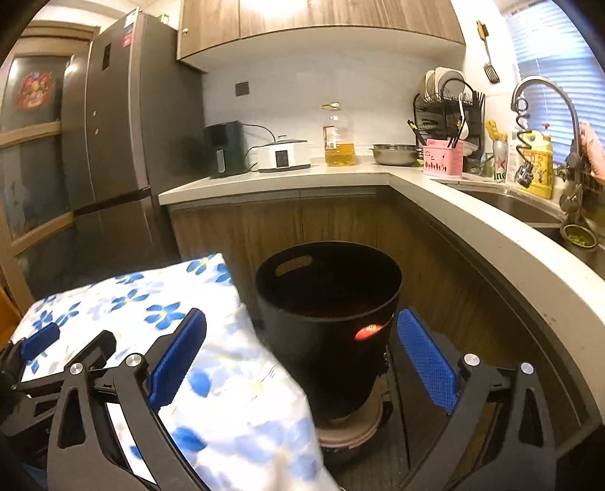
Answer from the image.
the steel bowl at column 395, row 154 z-depth	103.3 centimeters
pixel column 148, row 362 distance to camera	6.4 centimeters
the pink utensil caddy at column 443, row 157 vs the white cooker at column 282, row 155 closest	the pink utensil caddy
range to pixel column 239, row 264	101.3 centimeters
